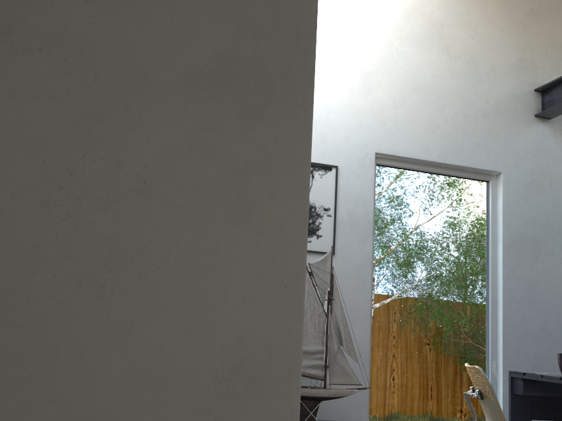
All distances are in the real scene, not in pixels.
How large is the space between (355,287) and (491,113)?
1.66 metres

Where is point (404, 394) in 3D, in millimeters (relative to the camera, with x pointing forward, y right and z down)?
(3807, 786, 1207)

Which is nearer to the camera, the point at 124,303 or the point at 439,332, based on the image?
the point at 124,303

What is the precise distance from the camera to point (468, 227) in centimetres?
420

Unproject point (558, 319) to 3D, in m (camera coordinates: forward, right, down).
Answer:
(4.21, 1.91, 0.77)

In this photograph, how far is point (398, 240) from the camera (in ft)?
13.1

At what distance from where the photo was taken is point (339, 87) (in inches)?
155

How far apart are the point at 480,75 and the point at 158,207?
11.2 ft

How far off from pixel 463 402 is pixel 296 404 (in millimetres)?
2707

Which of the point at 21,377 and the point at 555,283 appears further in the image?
the point at 555,283

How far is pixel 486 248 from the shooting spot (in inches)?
166

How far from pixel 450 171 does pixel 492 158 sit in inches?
12.9

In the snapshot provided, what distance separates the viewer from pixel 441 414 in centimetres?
387

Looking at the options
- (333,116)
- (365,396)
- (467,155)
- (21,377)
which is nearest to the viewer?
(21,377)

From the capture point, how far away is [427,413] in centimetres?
384

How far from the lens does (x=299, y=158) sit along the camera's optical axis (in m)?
1.75

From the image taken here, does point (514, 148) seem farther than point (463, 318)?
Yes

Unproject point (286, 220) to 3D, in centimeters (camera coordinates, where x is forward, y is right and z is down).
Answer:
(170, 1, 3)

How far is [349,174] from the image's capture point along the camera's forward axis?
12.6 ft

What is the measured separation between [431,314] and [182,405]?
2.79 metres

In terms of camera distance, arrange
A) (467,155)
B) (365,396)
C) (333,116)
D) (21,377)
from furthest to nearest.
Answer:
(467,155) > (333,116) > (365,396) > (21,377)

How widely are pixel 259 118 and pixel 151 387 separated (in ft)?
2.73

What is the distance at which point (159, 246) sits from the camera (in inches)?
61.6
